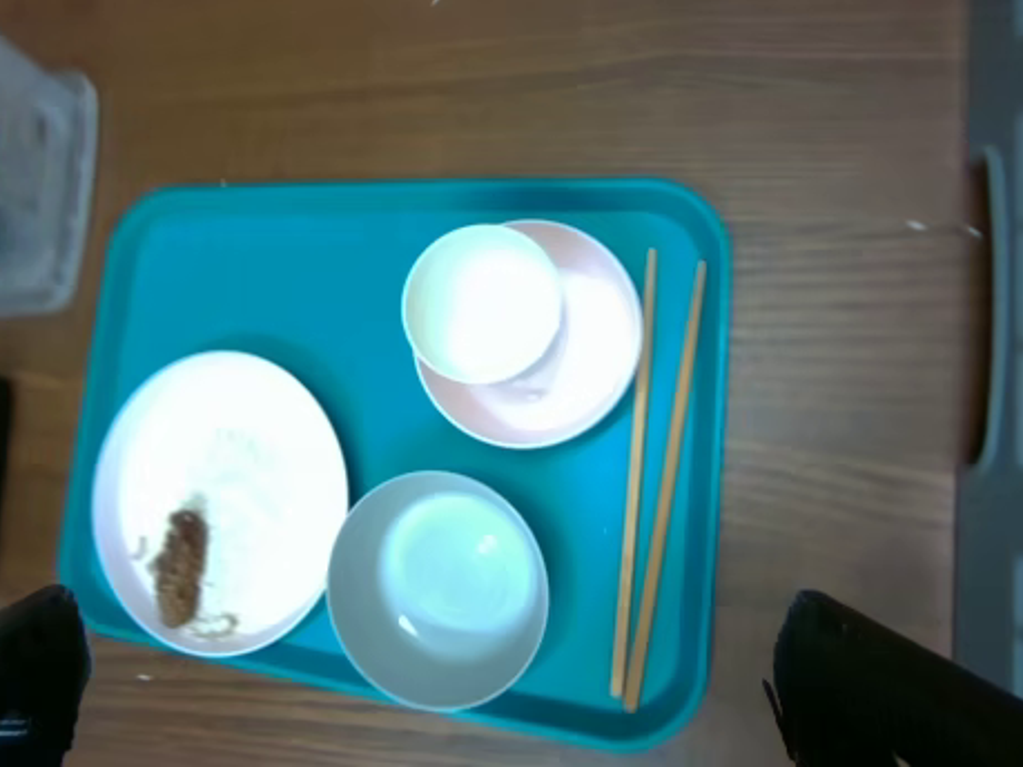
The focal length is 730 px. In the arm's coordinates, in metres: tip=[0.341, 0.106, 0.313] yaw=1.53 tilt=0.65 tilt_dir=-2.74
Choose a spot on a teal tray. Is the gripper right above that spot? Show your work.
Teal tray: at (252, 268)
Spot straight below the gripper: (612, 512)
Error right in the picture ≈ -0.235 m
Error up in the picture ≈ 0.160 m
Picture right, in the arm's axes = (cos(yaw), sin(yaw)) = (cos(1.53), sin(1.53)) = (0.041, 0.999)
Picture up, in the arm's axes = (-sin(yaw), cos(yaw)) = (-0.999, 0.041)
Move = error right × picture right + error up × picture up = -0.235 × (0.041, 0.999) + 0.160 × (-0.999, 0.041) = (-0.169, -0.228) m
New position = tip + move = (0.341, 0.106) + (-0.169, -0.228) = (0.172, -0.122) m
Length of the move = √((-0.169)² + (-0.228)²) = 0.284 m
Lined up (within 0.02 m)? 0.284 ≥ 0.02, so no
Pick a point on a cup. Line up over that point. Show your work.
Cup: at (482, 306)
Spot straight below the gripper: (612, 512)
Error right in the picture ≈ -0.050 m
Error up in the picture ≈ 0.099 m
Picture right, in the arm's axes = (cos(yaw), sin(yaw)) = (cos(1.53), sin(1.53)) = (0.041, 0.999)
Picture up, in the arm's axes = (-sin(yaw), cos(yaw)) = (-0.999, 0.041)
Move = error right × picture right + error up × picture up = -0.050 × (0.041, 0.999) + 0.099 × (-0.999, 0.041) = (-0.101, -0.046) m
New position = tip + move = (0.341, 0.106) + (-0.101, -0.046) = (0.240, 0.060) m
Length of the move = √((-0.101)² + (-0.046)²) = 0.111 m
Lined up already (within 0.02 m)? 0.111 ≥ 0.02, so no
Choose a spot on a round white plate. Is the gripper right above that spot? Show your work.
Round white plate: at (219, 447)
Spot straight below the gripper: (612, 512)
Error right in the picture ≈ -0.248 m
Error up in the picture ≈ 0.038 m
Picture right, in the arm's axes = (cos(yaw), sin(yaw)) = (cos(1.53), sin(1.53)) = (0.041, 0.999)
Picture up, in the arm's axes = (-sin(yaw), cos(yaw)) = (-0.999, 0.041)
Move = error right × picture right + error up × picture up = -0.248 × (0.041, 0.999) + 0.038 × (-0.999, 0.041) = (-0.048, -0.246) m
New position = tip + move = (0.341, 0.106) + (-0.048, -0.246) = (0.293, -0.140) m
Length of the move = √((-0.048)² + (-0.246)²) = 0.251 m
Lined up (within 0.02 m)? 0.251 ≥ 0.02, so no
